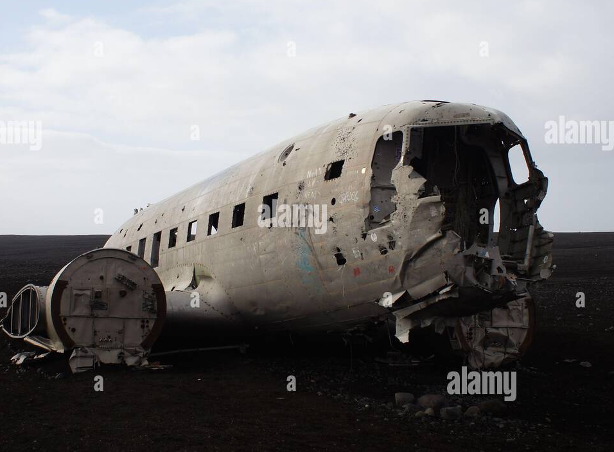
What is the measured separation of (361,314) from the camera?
11.1 meters

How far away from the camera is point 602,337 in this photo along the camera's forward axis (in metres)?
17.3

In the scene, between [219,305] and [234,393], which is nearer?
[234,393]

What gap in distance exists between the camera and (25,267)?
43998 mm

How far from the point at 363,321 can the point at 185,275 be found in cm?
592

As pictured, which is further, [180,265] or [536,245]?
[180,265]

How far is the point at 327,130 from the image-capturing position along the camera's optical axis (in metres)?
12.5

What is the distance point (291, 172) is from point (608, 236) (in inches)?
2796

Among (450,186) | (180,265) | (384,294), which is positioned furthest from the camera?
(180,265)

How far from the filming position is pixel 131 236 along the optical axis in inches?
801

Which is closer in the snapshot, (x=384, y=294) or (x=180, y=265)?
(x=384, y=294)

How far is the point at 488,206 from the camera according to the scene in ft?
41.2

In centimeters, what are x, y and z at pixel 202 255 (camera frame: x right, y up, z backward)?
(-250, -71, -1496)

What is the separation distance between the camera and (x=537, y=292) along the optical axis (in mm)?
28669

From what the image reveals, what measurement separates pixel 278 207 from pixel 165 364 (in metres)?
4.64

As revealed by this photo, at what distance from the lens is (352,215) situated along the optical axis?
1077 cm

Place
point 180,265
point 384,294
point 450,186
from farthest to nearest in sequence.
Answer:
point 180,265
point 450,186
point 384,294

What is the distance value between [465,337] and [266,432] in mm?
5246

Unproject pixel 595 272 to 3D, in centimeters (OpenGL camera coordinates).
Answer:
(1682, -275, -3702)

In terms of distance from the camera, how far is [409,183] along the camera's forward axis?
396 inches

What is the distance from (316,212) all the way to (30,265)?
133 ft

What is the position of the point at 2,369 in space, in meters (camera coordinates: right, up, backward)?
(-6.52, -3.07, -13.22)

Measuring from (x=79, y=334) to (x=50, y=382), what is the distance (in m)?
1.14
